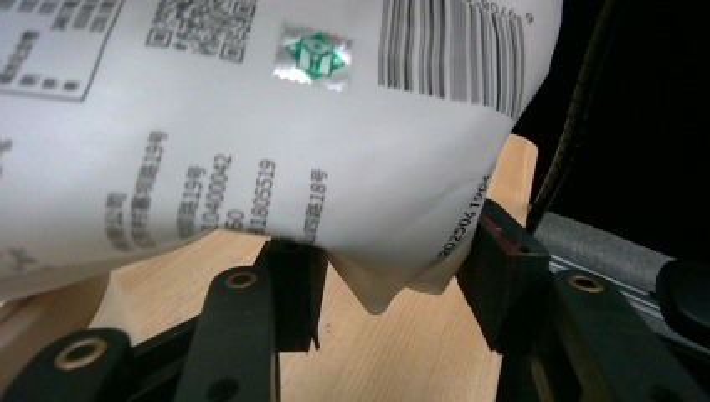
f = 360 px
Input: Camera distance of pixel column 506, row 59?
Options: 8 centimeters | 4 centimeters | 16 centimeters
Output: 8 centimeters
Input: distance from camera to pixel column 600, row 245?
Options: 104 centimeters | 56 centimeters
Output: 104 centimeters
Input: For my depth test, please say which of pixel column 665, row 305 and pixel column 335, row 277 is the farther object.
Options: pixel column 665, row 305 | pixel column 335, row 277
Output: pixel column 665, row 305
Input: Is pixel column 401, row 300 in excess of 10 centimeters from the lens?
Options: No | Yes
Output: Yes
Input: I'm trying to figure out if pixel column 402, row 314 or pixel column 538, row 334 is closer to the camera. Which?
Options: pixel column 402, row 314 | pixel column 538, row 334
Output: pixel column 538, row 334
